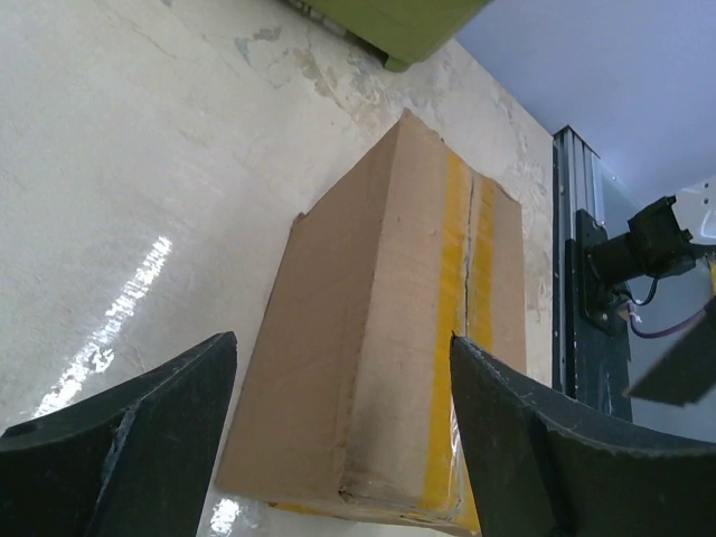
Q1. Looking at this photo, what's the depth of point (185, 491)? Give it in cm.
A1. Roughly 10.5 cm from the viewpoint.

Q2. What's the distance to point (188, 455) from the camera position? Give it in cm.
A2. That's 10.6 cm.

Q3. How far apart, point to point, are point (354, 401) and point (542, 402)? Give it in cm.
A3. Straight line: 9.2 cm.

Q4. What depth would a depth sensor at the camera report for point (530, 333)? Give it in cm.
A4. It's about 49.7 cm away.

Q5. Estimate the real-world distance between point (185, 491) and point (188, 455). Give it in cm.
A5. roughly 0.8 cm

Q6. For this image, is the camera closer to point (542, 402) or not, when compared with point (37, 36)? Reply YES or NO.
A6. YES.

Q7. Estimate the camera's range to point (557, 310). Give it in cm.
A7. It's about 55.1 cm away.

